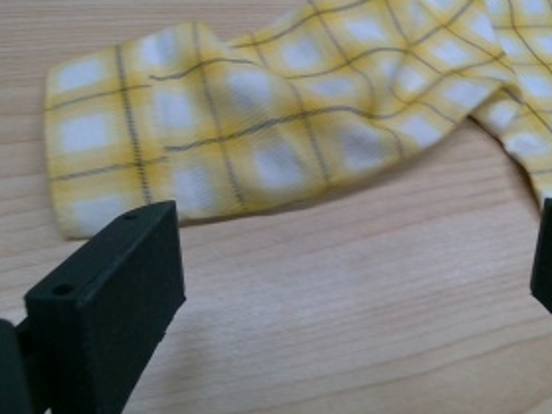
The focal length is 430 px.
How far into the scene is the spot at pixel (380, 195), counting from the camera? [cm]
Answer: ~15.7 cm
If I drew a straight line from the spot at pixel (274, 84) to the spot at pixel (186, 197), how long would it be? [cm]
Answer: ~4.9 cm
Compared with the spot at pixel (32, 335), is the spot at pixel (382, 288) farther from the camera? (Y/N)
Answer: Y
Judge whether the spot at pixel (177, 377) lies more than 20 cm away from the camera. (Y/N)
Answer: N
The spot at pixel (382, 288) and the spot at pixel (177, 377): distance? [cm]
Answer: ~6.8 cm
